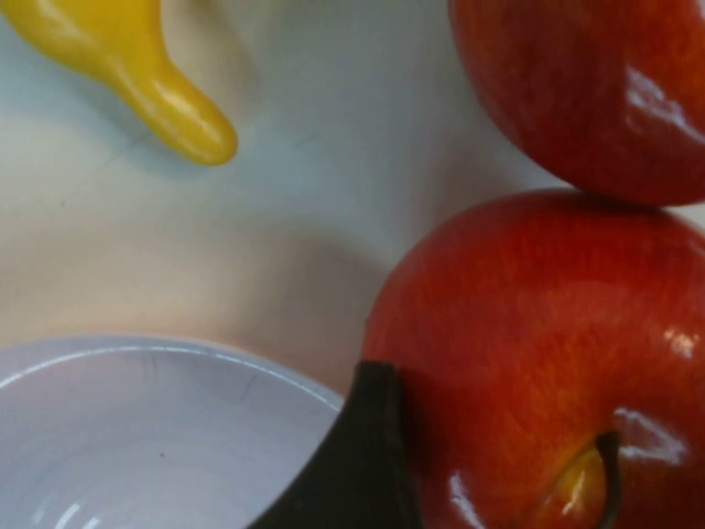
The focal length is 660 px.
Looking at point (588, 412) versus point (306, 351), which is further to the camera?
point (306, 351)

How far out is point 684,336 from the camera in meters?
0.099

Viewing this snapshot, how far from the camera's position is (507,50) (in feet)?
0.340

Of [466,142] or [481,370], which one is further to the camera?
[466,142]

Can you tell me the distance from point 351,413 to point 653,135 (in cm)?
6.0

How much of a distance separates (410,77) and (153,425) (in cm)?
11.8

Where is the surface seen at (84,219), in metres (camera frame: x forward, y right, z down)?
(0.170, -0.067, -0.014)

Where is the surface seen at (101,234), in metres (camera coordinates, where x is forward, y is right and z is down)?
(0.171, -0.063, -0.010)

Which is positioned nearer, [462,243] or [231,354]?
[462,243]

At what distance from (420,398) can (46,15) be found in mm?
96

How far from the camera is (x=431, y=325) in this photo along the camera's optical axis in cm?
10.8

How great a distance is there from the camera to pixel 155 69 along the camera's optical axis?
13.6cm

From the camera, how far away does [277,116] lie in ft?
0.517

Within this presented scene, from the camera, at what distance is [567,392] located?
10.0 centimetres

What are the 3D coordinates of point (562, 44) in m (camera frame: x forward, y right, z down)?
(0.097, 0.031, -0.033)

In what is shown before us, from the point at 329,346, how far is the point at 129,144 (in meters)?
0.072

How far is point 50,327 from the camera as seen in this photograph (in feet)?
0.591

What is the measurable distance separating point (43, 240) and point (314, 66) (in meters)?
0.083

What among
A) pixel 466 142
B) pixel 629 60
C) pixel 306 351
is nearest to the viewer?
pixel 629 60

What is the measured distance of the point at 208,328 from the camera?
179 millimetres

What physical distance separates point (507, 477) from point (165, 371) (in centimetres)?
11.0

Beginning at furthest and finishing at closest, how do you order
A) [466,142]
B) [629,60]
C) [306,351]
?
1. [306,351]
2. [466,142]
3. [629,60]

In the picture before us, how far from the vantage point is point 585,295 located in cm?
10.1
